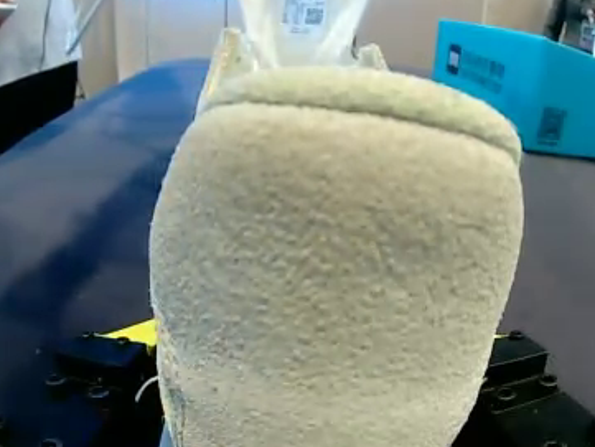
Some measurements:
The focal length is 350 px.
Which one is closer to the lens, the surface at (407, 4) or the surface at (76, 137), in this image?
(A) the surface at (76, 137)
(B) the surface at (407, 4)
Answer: (A) the surface at (76, 137)
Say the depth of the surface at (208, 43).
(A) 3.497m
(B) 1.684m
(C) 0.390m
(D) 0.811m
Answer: (B) 1.684m
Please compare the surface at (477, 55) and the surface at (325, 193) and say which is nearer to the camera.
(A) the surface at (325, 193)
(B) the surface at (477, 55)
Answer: (A) the surface at (325, 193)
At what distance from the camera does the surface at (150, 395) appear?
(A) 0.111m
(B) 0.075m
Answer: (B) 0.075m
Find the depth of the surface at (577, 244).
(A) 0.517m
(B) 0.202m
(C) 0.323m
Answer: (B) 0.202m
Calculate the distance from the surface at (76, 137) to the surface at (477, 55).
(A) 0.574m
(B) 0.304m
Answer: (A) 0.574m
